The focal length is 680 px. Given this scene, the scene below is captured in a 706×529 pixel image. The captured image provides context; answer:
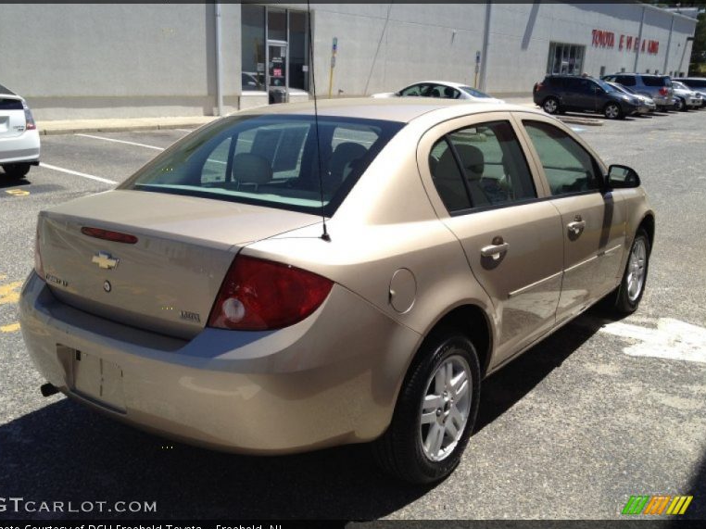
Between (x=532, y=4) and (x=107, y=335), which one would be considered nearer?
(x=107, y=335)

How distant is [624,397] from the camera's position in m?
3.85

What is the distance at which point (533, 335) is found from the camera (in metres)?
3.63

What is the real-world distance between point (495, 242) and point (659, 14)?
2348 inches

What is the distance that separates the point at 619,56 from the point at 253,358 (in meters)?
53.2

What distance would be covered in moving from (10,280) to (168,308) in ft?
11.8

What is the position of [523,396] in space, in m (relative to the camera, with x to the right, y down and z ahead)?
(0.95, 0.74, 3.83)

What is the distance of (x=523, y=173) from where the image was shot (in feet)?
11.9

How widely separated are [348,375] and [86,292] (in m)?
1.11

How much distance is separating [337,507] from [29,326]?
4.87 ft

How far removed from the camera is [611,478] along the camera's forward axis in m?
3.06

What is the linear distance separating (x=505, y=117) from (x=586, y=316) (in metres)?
2.18

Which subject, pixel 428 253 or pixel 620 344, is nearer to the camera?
pixel 428 253

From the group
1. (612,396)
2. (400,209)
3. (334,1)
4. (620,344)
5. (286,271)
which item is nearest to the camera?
(286,271)

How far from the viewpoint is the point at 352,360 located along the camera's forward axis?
2416 millimetres

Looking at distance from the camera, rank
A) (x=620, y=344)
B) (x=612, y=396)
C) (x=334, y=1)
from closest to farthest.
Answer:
1. (x=612, y=396)
2. (x=620, y=344)
3. (x=334, y=1)

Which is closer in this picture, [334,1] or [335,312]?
[335,312]

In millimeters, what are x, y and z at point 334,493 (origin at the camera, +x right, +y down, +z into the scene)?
(-76, 958, 2867)

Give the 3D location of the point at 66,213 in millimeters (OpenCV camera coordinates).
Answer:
(-1189, -211, 2825)

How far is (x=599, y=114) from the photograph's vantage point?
3119 centimetres

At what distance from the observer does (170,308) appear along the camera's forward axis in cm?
246

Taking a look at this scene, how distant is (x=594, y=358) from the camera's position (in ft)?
14.4

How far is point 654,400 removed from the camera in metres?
3.83
